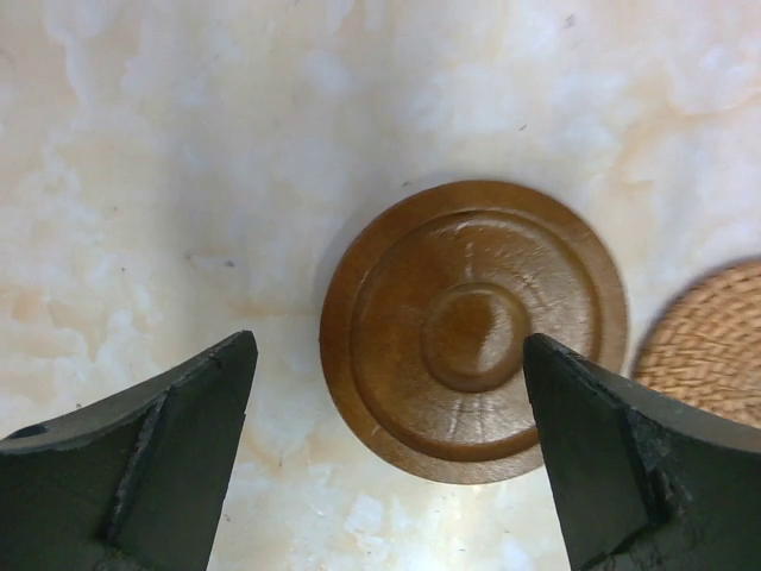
left/right distance from the fingertips to the dark wooden coaster at (473, 327)
Roughly is fine.
30 millimeters to the right
How far is the woven coaster at (714, 345) in front of your fingers, counting only the direction they point? Roughly is fine.
14 millimeters
Along the gripper's forward direction, how far do the fingertips have left to the dark wooden coaster at (473, 327)? Roughly is fine.
14 millimeters
